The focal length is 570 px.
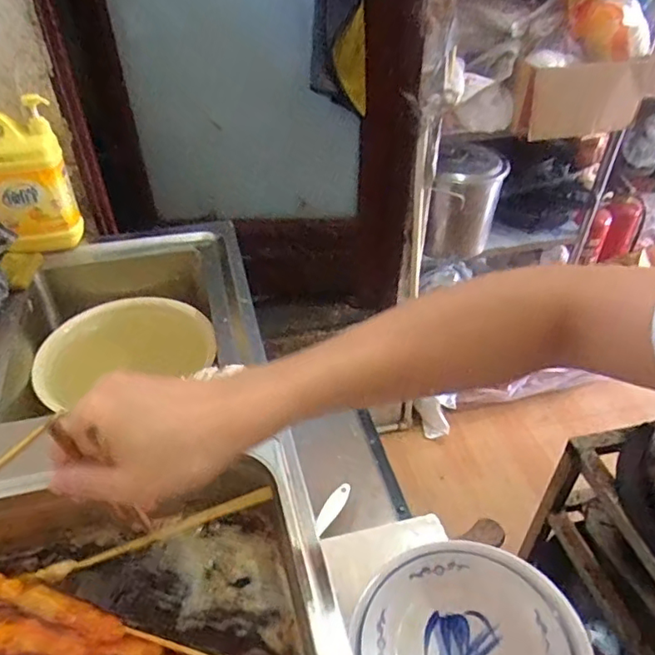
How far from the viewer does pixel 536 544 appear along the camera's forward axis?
0.964 meters

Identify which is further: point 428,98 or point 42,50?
point 428,98

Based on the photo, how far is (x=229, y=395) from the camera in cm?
30.2

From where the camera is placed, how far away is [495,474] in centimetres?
151.4

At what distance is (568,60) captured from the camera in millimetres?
1383

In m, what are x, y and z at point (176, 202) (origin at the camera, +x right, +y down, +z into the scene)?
(-0.365, -0.302, 1.370)

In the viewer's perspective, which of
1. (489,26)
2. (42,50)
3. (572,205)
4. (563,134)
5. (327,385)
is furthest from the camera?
(572,205)

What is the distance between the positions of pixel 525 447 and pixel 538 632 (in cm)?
113.7

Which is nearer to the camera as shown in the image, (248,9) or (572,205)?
(248,9)

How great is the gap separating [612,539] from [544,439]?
0.602 m

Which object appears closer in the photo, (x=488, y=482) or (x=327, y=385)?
(x=327, y=385)

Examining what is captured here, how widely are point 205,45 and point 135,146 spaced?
273 mm

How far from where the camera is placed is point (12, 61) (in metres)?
0.964

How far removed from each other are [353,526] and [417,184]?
0.867 meters

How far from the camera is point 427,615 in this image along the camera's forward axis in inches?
17.04

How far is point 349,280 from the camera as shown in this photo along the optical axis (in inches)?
57.02

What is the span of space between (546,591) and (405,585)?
0.106 m

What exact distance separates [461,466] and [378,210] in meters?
0.728

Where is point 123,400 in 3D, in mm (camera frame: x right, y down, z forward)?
(-106, 38, 291)

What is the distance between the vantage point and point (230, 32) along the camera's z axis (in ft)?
4.030

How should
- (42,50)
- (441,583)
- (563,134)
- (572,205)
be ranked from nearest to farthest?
1. (441,583)
2. (42,50)
3. (563,134)
4. (572,205)

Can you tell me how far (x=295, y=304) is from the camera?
1.499 metres

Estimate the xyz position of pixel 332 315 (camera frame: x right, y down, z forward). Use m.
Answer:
(0.013, -0.033, 1.504)
